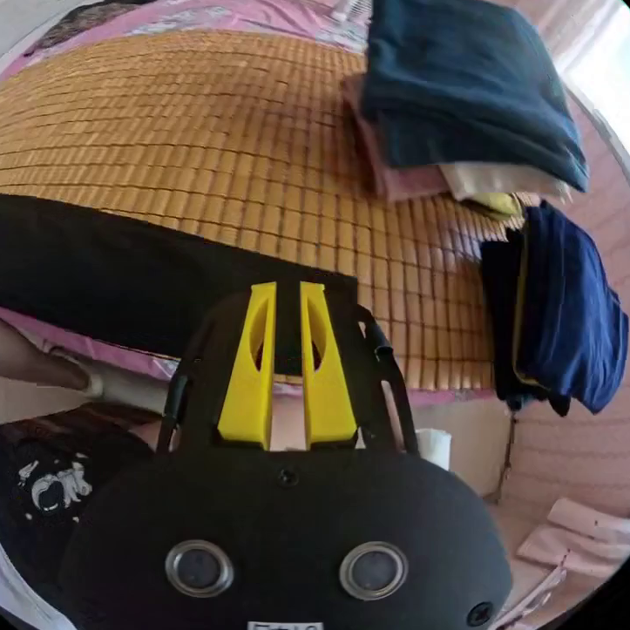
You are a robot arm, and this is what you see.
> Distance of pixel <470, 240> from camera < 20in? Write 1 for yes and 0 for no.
1
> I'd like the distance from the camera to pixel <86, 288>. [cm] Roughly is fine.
about 19cm
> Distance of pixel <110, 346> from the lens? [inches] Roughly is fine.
about 8in
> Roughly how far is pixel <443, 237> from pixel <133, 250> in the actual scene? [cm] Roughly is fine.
about 40cm
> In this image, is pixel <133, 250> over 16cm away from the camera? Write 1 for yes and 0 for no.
1
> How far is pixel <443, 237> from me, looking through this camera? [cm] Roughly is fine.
about 32cm
